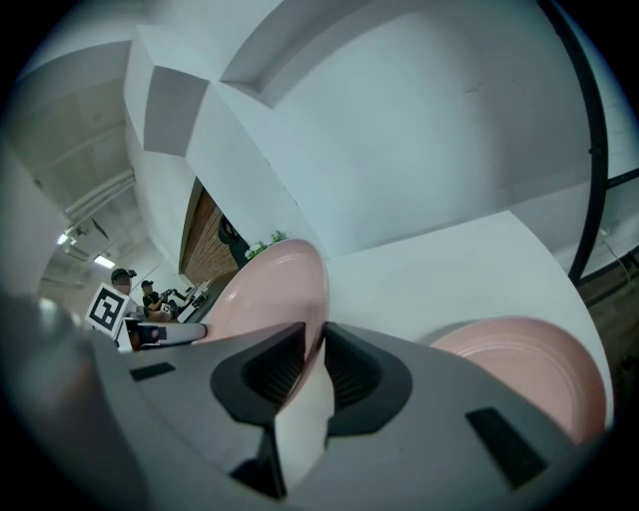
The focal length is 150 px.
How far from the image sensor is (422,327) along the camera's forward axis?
18.4 centimetres

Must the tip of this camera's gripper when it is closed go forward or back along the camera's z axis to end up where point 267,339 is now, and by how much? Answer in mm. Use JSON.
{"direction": "back", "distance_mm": 29}

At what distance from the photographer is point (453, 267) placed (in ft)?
0.726

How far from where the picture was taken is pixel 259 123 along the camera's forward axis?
1.107 ft

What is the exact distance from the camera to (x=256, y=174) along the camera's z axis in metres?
0.423

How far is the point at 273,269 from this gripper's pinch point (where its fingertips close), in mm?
125

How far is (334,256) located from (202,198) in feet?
3.747

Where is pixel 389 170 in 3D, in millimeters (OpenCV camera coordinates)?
(198, -226, 371)

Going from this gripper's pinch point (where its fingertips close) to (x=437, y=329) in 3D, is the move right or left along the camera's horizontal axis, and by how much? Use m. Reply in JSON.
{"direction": "right", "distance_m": 0.175}

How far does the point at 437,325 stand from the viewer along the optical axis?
172 mm

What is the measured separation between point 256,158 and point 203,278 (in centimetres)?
316.0

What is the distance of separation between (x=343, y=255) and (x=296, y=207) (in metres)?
0.213

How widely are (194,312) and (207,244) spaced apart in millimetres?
735

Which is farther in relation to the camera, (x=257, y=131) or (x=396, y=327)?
(x=257, y=131)

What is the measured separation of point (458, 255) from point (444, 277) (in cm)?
6.4

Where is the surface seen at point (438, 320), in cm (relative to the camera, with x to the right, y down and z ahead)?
(17.5, 10.2, 17.6)

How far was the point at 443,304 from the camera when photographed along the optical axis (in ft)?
0.618

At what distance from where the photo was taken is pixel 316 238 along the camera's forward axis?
487 millimetres

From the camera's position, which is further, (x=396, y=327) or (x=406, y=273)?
(x=406, y=273)

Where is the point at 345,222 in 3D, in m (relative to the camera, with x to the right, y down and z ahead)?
(0.077, -0.082, 0.418)

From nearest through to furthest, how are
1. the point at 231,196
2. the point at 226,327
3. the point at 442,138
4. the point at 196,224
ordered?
the point at 226,327, the point at 442,138, the point at 231,196, the point at 196,224

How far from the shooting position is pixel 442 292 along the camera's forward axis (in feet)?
0.669

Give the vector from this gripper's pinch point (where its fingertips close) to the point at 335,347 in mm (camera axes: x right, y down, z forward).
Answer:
(18, 9, -19)

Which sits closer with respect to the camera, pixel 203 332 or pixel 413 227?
pixel 203 332

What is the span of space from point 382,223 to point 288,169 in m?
0.301

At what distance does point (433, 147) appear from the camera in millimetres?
301

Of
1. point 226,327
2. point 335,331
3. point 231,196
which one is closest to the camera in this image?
point 335,331
